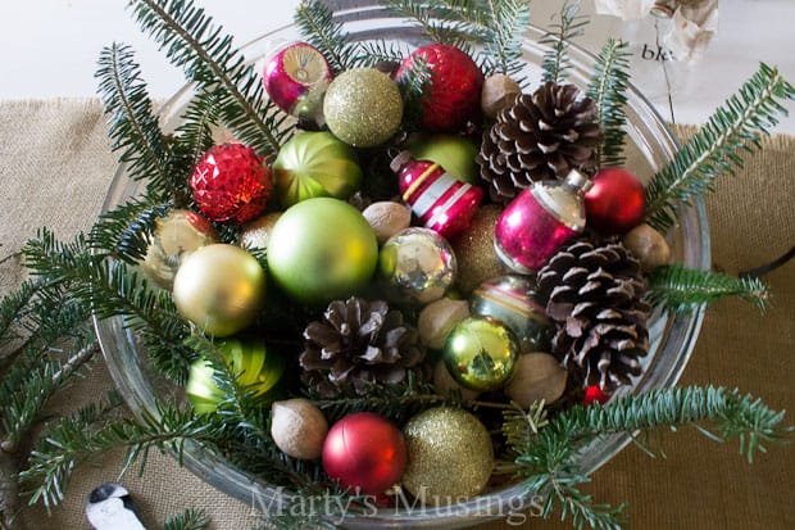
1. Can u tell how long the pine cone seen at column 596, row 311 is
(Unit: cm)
8.7
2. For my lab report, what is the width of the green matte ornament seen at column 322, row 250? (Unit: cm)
6.4
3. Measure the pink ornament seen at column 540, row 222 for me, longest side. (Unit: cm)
7.0
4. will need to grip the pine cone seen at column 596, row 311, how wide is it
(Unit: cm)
5.3
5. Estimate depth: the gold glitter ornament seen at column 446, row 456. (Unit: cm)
63.8
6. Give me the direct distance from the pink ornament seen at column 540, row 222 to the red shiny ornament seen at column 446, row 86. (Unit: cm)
12.1
